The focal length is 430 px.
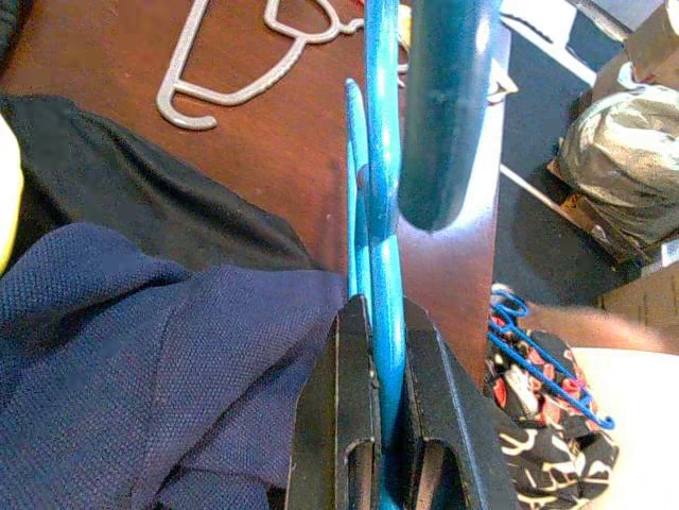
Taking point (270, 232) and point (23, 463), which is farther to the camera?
point (270, 232)

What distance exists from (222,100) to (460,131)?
0.289 meters

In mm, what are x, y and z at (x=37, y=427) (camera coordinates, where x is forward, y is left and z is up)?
(128, 89, -52)

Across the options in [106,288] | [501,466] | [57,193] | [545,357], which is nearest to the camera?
[501,466]

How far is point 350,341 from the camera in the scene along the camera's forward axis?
82 millimetres

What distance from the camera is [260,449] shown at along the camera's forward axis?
151mm

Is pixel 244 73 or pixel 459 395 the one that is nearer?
pixel 459 395

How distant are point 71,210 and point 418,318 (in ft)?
0.611

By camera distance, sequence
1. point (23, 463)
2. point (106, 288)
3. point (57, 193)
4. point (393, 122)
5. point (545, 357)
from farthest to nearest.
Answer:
point (545, 357)
point (57, 193)
point (106, 288)
point (23, 463)
point (393, 122)

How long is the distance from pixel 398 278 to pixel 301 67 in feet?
1.073

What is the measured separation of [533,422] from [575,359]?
17.4cm

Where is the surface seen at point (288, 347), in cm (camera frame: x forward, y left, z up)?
(16.9, 1.9, -3.8)

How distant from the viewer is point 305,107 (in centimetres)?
33.9

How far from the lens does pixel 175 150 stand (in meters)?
0.271

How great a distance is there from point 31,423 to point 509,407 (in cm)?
42.0

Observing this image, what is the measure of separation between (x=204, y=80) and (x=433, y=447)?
31.1 cm

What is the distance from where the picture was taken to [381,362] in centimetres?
7.6

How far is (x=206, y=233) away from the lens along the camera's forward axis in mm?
243

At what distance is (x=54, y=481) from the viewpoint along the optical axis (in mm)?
120

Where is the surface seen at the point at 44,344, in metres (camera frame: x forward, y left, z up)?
(0.145, 0.098, -0.031)

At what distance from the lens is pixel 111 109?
0.882 ft

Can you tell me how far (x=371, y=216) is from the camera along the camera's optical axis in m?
0.082

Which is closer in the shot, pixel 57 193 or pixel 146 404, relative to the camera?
pixel 146 404
